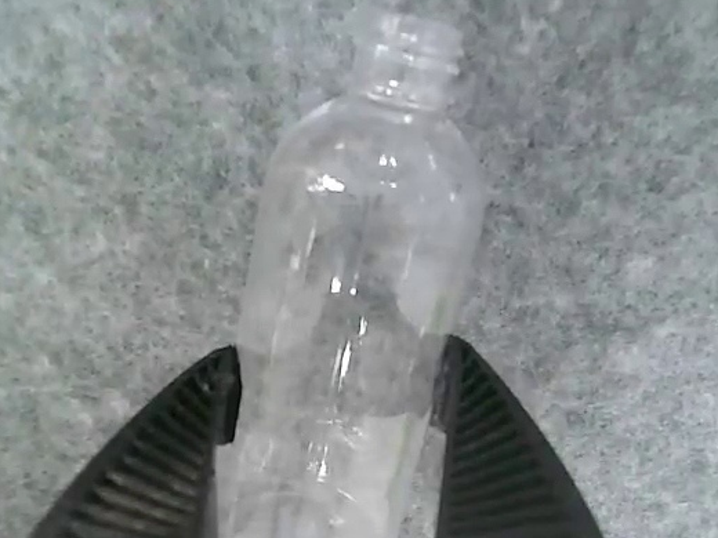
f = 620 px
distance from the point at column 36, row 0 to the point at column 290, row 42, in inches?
It comes to 2 in.
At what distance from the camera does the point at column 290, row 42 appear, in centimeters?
Estimated at 13 cm.
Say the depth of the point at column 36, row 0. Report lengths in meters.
Maybe 0.12 m.
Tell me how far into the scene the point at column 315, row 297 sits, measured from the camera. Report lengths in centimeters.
Around 13 cm.
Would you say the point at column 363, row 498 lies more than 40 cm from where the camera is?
no
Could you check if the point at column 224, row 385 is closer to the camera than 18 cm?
yes
